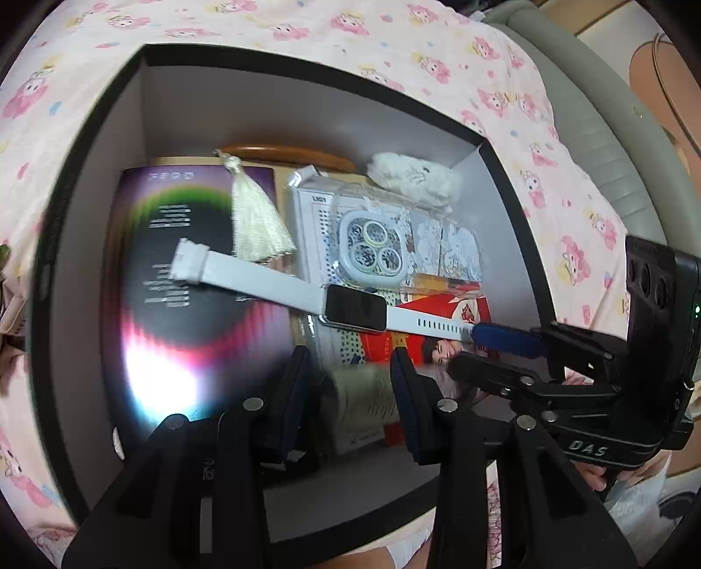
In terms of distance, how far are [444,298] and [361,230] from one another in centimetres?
9.0

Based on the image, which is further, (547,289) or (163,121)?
(547,289)

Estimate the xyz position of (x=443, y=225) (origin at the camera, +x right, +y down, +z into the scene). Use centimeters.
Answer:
(8.3, -5.3, 21.9)

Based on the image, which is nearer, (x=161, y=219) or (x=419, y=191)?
(x=161, y=219)

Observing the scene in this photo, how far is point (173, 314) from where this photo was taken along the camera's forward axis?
112 mm

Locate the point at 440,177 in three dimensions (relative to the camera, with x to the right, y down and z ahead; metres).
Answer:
(0.082, -0.096, 0.214)

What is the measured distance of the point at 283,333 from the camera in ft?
0.45

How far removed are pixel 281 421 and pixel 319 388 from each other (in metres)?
0.07

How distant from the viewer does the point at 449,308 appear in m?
0.21

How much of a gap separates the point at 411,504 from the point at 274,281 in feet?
0.41

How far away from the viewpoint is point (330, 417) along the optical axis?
135mm

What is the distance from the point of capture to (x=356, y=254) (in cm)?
16.6

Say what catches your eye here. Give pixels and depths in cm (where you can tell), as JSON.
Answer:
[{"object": "white-strapped smartwatch", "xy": [355, 307], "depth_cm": 15.8}, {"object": "black-rimmed box", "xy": [307, 70], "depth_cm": 12.8}, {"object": "cream tassel", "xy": [259, 219], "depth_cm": 14.3}, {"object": "clear phone case", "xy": [377, 245]}, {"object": "dark iridescent booklet", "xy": [189, 302], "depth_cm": 11.8}]

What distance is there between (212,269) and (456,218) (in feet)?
0.72

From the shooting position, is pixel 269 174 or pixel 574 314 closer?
pixel 269 174

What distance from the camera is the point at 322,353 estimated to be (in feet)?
0.49

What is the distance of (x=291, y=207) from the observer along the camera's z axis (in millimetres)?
167

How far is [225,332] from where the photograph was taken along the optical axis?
12.3 cm
